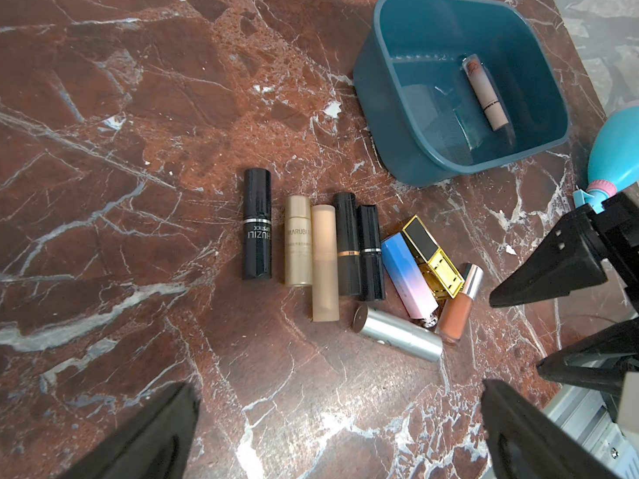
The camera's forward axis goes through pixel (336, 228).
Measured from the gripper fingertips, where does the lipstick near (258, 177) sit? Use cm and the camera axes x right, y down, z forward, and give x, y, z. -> -5.7, -8.6, 11.9
